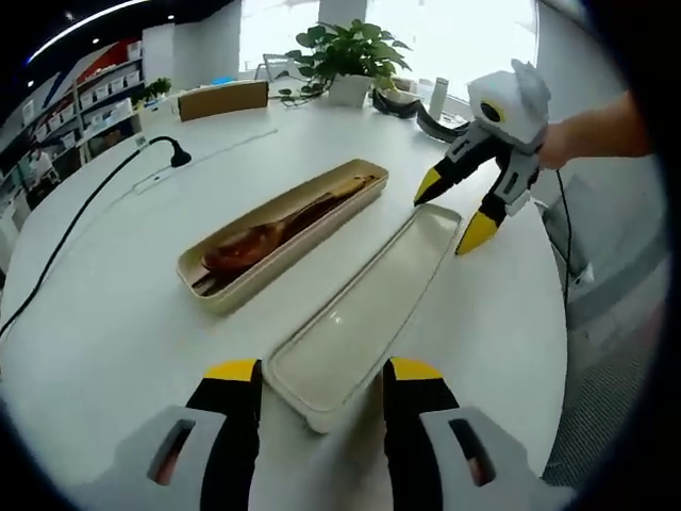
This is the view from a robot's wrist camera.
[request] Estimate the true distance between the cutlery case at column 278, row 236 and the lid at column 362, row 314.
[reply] ~81 millimeters
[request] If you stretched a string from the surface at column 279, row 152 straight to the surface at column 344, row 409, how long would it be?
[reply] That's roughly 333 millimeters.
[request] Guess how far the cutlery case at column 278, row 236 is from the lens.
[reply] 162 millimeters or so.
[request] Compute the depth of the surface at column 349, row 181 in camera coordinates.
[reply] Depth: 226 millimeters.
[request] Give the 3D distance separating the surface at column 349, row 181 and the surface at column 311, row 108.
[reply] ~538 millimeters
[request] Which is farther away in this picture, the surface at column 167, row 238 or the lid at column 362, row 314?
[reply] I think the surface at column 167, row 238.
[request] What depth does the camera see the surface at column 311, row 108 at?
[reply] Looks like 590 millimeters.
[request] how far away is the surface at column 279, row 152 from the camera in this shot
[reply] Roughly 312 millimeters.
